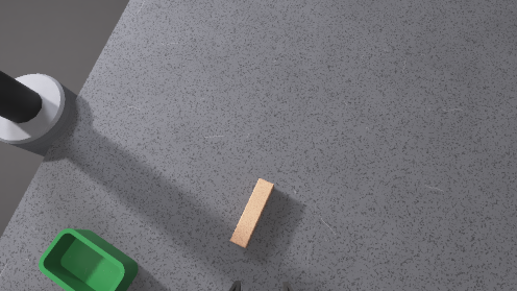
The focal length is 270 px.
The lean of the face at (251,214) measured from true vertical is 90°.
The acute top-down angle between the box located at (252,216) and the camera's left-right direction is 65°.
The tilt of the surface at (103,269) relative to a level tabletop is 0°.
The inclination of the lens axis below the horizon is 70°.
